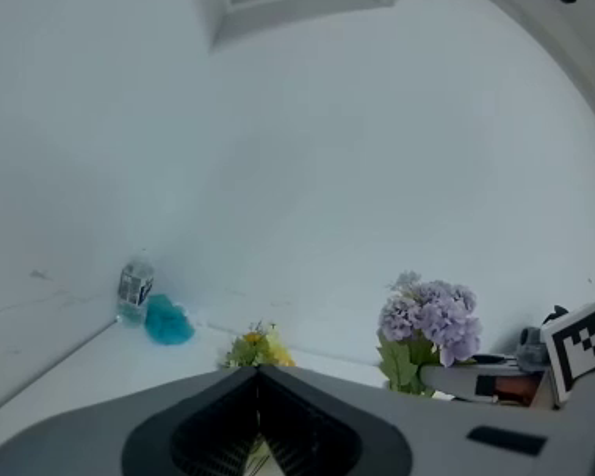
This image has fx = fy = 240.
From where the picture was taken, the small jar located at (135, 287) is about 45 cm away.
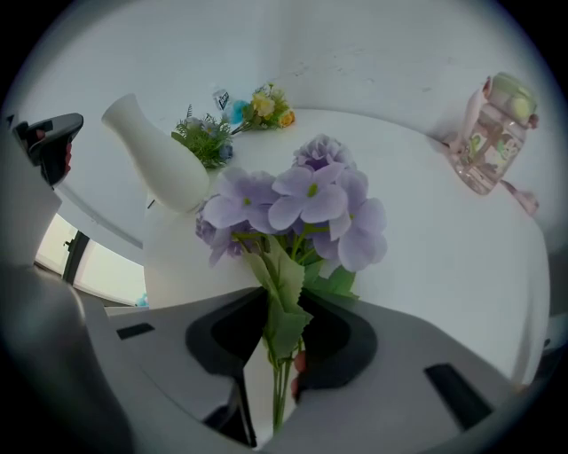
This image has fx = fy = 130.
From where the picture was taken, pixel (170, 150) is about 15 cm away.
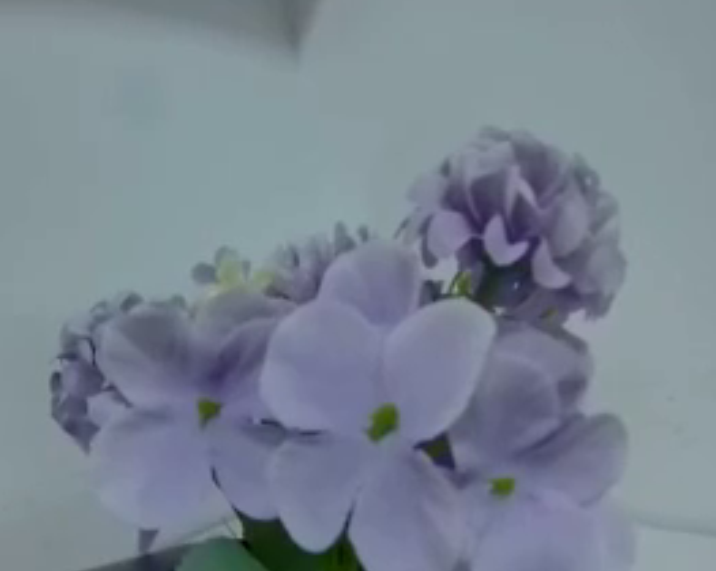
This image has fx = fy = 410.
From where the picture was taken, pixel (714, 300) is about 35 cm away.
